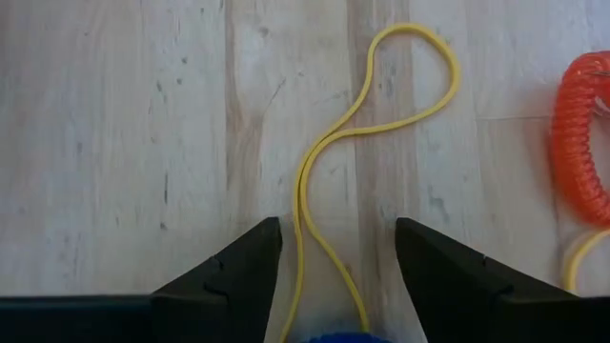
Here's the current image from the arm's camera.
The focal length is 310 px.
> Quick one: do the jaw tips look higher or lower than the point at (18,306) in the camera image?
The jaw tips are higher in the camera image.
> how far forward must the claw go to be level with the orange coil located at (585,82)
1.8 cm more.
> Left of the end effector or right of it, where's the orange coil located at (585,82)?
Right, no doubt.
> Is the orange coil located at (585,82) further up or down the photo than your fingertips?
The orange coil located at (585,82) is further up in the photo.
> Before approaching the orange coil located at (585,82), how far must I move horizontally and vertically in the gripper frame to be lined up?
Move the gripper 8.9 cm right and 4.9 cm up.
